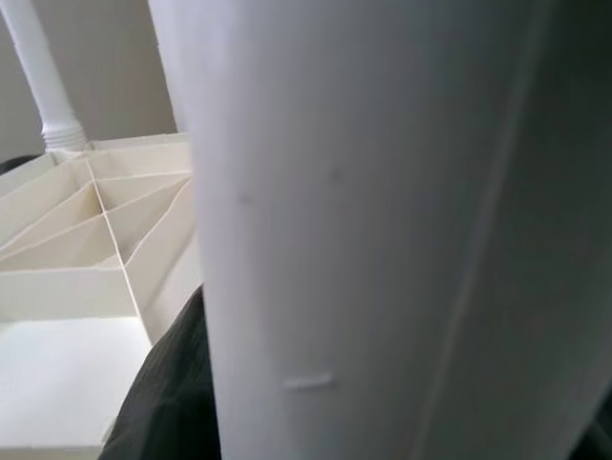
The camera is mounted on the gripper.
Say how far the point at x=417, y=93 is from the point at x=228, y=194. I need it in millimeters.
~23 millimeters.
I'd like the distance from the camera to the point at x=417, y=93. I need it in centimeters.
~4.0 centimeters.
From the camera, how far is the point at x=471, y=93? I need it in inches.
~1.6 inches.
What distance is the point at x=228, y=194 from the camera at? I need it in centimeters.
~4.9 centimeters.
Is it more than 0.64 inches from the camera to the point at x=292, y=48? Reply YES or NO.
YES.
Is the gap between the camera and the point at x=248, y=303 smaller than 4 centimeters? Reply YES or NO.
NO.
